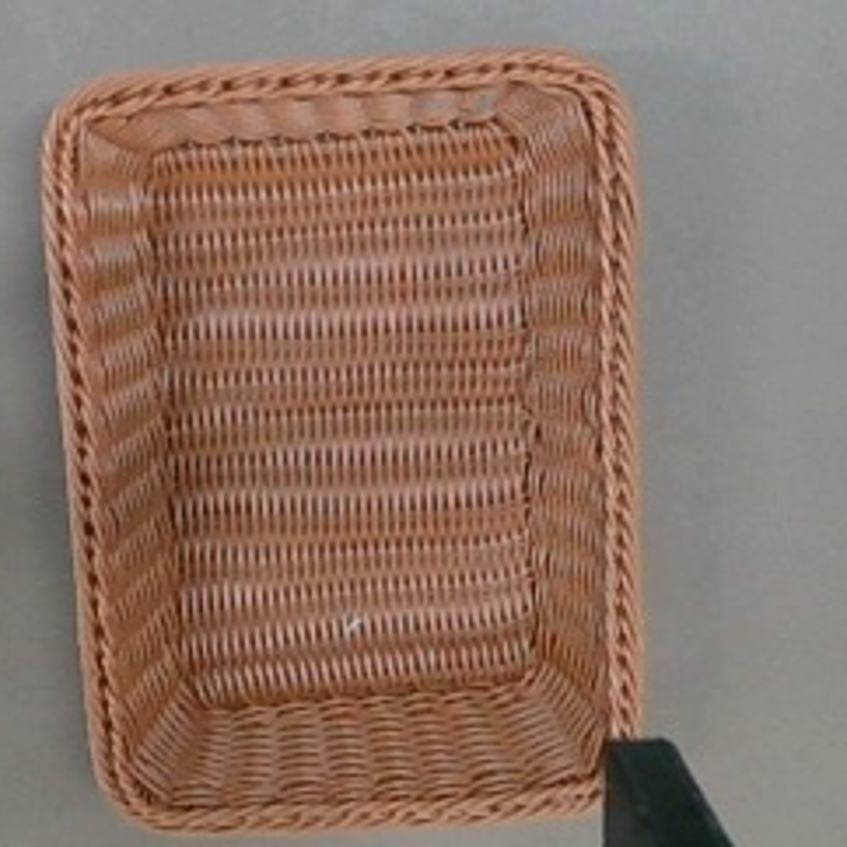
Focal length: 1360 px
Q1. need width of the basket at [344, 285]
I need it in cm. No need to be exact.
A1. 24 centimeters

